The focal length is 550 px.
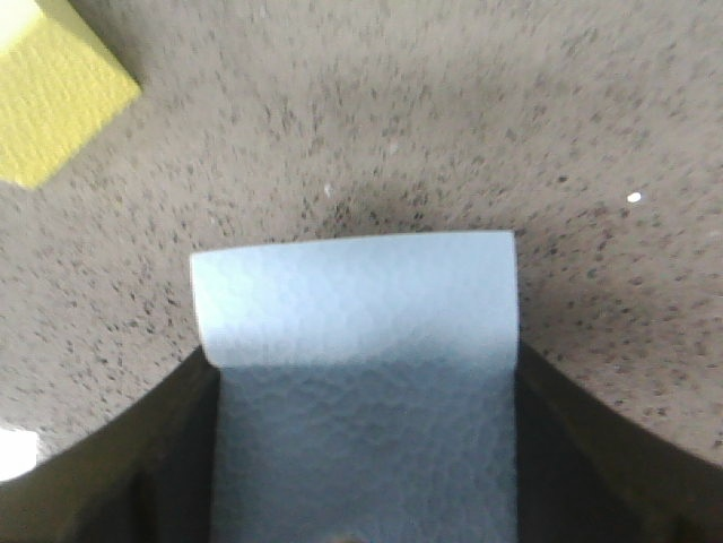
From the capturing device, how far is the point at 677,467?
0.071 metres

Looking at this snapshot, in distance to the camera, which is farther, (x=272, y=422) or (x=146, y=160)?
(x=146, y=160)

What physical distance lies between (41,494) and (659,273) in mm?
195

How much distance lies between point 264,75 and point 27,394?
156 mm

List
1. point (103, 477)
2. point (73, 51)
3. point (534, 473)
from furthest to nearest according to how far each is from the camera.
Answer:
point (73, 51) > point (534, 473) > point (103, 477)

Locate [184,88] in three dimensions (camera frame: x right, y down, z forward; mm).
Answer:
(-72, -63, 225)

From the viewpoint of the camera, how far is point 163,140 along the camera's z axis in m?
0.223

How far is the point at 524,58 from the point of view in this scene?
21.1cm

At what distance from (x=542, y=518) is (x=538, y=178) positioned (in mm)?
141

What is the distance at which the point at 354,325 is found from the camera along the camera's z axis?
9.7 centimetres

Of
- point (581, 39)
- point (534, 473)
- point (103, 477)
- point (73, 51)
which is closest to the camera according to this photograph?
point (103, 477)

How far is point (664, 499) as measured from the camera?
64 millimetres

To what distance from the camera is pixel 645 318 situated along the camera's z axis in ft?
0.641

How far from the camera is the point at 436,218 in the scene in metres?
0.208

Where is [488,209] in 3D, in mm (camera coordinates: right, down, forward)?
(47, -14, 206)

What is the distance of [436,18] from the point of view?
0.216 m

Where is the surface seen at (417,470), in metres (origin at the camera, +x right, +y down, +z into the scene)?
(0.010, 0.039, 0.097)

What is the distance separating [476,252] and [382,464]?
4.0 centimetres

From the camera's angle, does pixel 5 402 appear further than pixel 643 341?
Yes

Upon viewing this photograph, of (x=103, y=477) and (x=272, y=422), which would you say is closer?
(x=103, y=477)

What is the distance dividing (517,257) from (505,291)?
4.29 inches

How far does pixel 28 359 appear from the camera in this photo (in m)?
0.219

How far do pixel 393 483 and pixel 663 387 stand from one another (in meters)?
0.138
